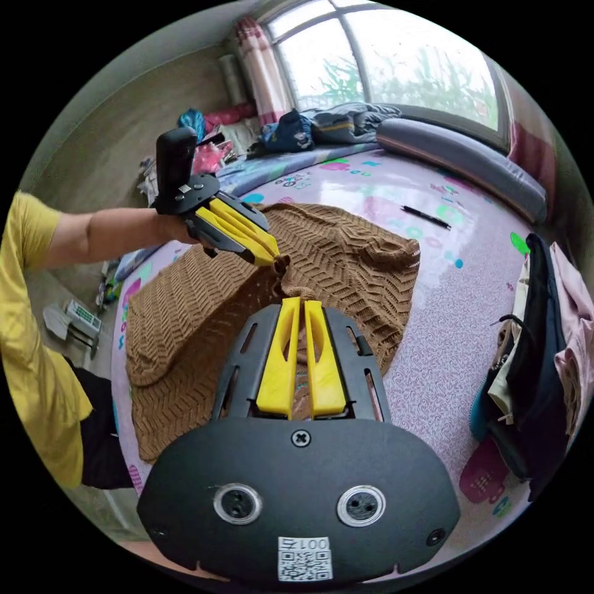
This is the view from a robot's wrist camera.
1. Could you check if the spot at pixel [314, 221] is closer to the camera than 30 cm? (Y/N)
N
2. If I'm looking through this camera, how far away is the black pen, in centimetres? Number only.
33.0
